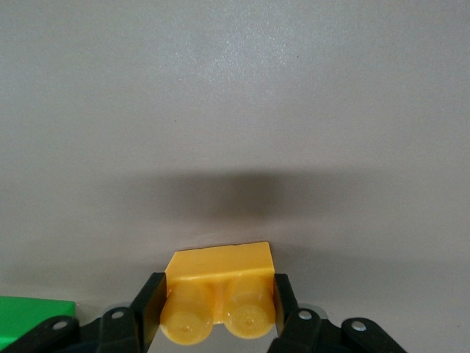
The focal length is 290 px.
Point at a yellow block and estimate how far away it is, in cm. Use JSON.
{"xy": [219, 284], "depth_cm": 15.7}
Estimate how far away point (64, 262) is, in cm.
19.7
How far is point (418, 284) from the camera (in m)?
0.188
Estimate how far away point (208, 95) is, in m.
0.168
